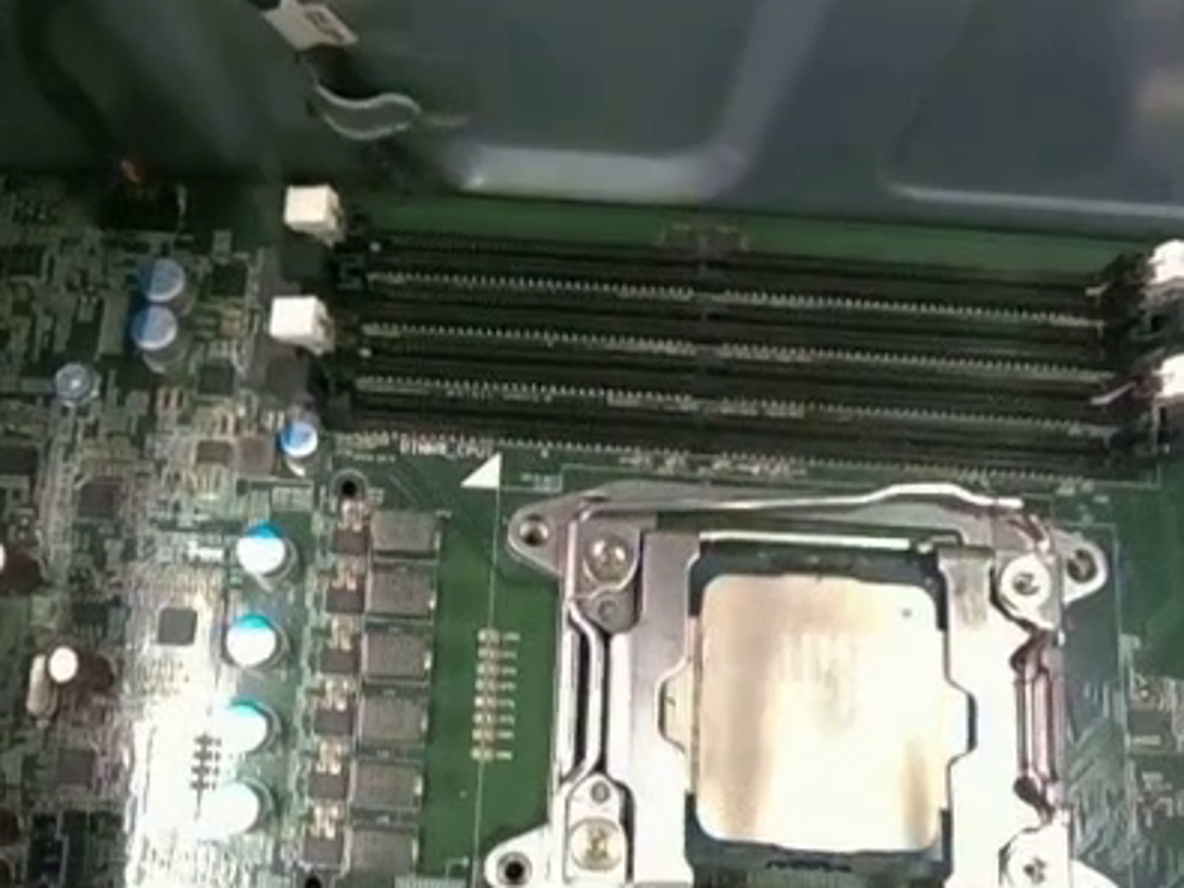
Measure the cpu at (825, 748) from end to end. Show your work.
Actual span ≈ 4.4 cm
Opposite edges: (825, 575), (825, 850)
Apparent span = 850 - 575 = 275 px
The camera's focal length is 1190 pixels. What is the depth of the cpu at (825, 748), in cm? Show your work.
Distance = focal length · actual span / apparent span = 1190 · 4.4 / 275 = 19.0 cm
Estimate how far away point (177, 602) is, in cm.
20.3
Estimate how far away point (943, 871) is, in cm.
18.9
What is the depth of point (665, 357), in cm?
20.9
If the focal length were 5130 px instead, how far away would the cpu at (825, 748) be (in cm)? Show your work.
Distance = focal length · actual span / apparent span = 5130 · 4.4 / 275 = 82.1 cm
